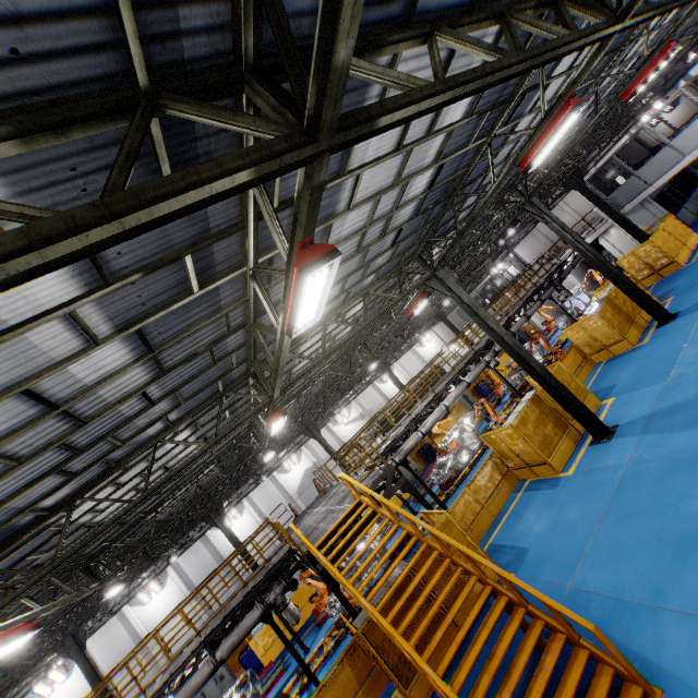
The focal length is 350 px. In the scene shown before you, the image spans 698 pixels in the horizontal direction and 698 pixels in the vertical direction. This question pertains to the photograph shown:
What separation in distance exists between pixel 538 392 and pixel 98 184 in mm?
14264

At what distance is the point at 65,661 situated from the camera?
2764cm

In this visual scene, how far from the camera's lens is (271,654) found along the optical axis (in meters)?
18.2

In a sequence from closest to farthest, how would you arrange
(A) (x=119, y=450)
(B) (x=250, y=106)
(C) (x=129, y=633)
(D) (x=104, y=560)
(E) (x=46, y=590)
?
(B) (x=250, y=106) < (A) (x=119, y=450) < (E) (x=46, y=590) < (D) (x=104, y=560) < (C) (x=129, y=633)

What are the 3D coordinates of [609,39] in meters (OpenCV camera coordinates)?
(4.97, -5.91, 6.67)

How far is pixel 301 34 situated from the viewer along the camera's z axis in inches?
134

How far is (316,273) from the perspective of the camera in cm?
421

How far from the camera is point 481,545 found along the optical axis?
12141mm

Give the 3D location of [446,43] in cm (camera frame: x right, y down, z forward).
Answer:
(129, -405, 462)

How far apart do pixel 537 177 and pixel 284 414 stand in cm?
2065

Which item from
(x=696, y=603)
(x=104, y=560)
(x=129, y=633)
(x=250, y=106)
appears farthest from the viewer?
(x=129, y=633)

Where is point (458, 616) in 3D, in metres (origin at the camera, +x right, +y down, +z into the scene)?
(2.98, 7.28, 9.49)

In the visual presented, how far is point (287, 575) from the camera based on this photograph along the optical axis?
13539mm

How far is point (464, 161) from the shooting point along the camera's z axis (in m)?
9.55

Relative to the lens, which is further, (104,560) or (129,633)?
(129,633)

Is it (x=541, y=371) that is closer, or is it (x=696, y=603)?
(x=696, y=603)

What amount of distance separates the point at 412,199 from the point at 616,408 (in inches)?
424

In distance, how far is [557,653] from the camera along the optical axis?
6.09 metres

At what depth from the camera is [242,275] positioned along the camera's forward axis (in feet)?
19.5

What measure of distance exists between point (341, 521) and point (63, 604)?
8445 millimetres

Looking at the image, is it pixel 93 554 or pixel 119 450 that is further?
pixel 93 554

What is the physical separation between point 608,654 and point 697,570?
2.33 metres

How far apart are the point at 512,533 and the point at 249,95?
13223mm
